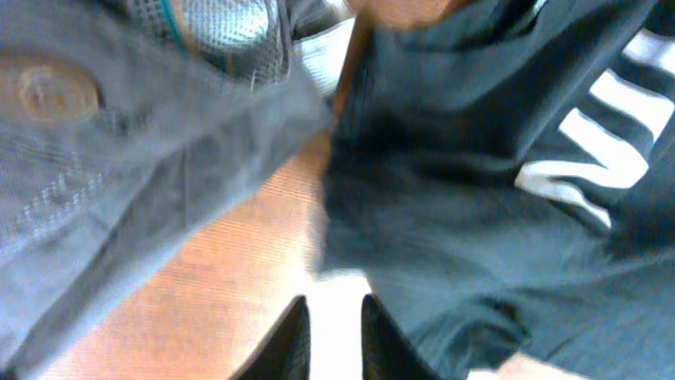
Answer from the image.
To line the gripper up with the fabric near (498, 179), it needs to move 0.100 m to the right.
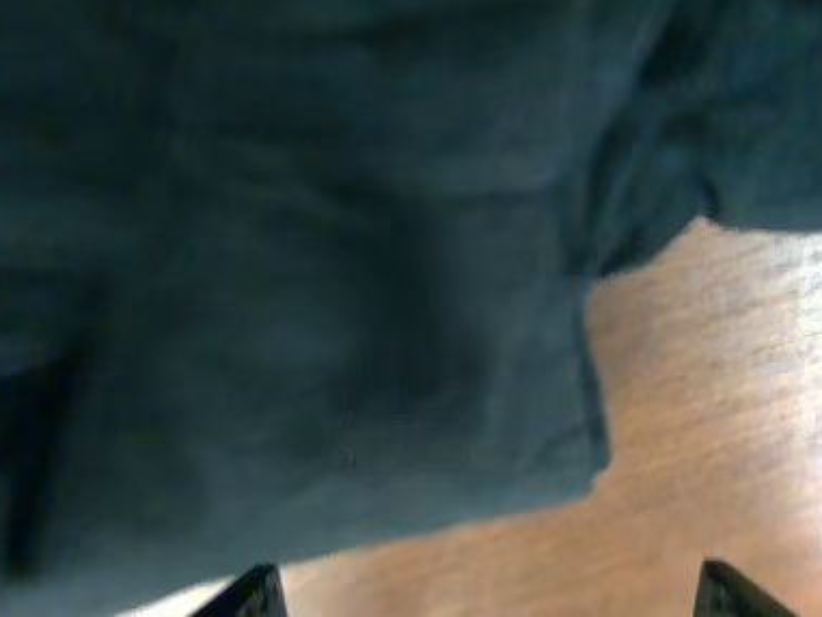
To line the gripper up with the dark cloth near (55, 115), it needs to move 0.068 m to the left.
